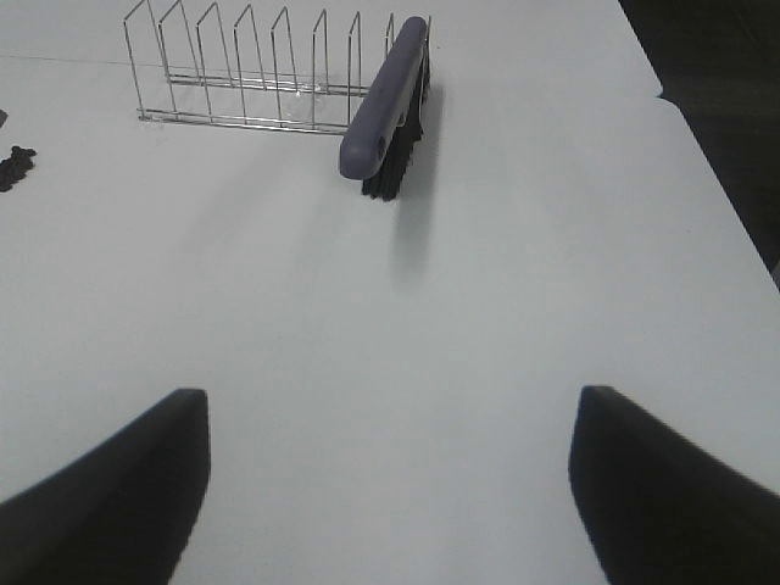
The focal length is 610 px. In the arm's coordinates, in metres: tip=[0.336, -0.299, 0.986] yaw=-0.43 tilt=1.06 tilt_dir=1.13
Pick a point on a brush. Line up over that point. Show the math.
Brush: at (388, 105)
Going straight down, the gripper lands: below the image
Error right in the image ≈ 0.007 m
Error up in the image ≈ 0.325 m
Image right, in the arm's axes = (cos(yaw), sin(yaw)) = (cos(-0.43), sin(-0.43)) = (0.909, -0.417)
Image up, in the arm's axes = (-sin(yaw), cos(yaw)) = (0.417, 0.909)
Move = error right × image right + error up × image up = 0.007 × (0.909, -0.417) + 0.325 × (0.417, 0.909) = (0.142, 0.293) m
Goal = tip + move = (0.336, -0.299) + (0.142, 0.293) = (0.478, -0.006) m
Distance to move = √(0.142² + 0.293²) = 0.326 m
Lined up before the move (within 0.02 m)? 0.326 ≥ 0.02, so no
